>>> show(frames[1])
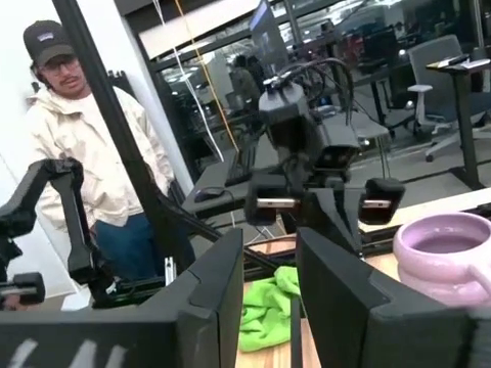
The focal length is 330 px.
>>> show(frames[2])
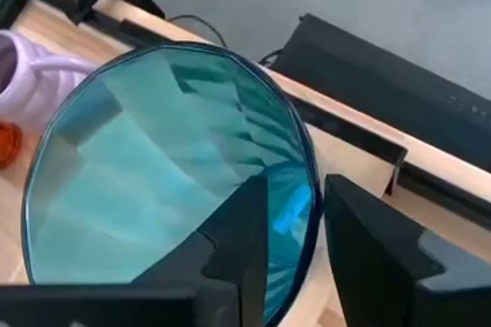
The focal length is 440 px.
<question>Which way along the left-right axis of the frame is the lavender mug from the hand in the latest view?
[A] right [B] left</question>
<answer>B</answer>
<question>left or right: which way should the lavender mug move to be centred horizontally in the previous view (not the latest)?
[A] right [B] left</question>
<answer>B</answer>
